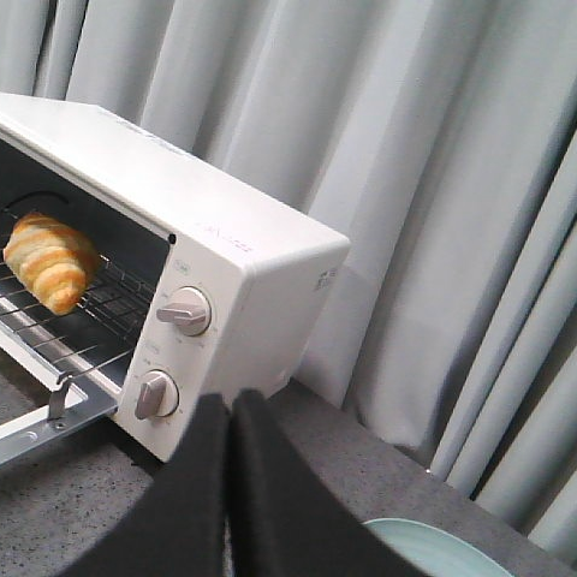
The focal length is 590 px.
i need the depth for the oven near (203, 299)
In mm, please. around 422 mm
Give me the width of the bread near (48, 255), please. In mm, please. around 85 mm
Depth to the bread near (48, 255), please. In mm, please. around 515 mm
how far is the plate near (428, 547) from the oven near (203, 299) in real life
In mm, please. around 301 mm
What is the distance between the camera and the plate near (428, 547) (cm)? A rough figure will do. around 51 cm
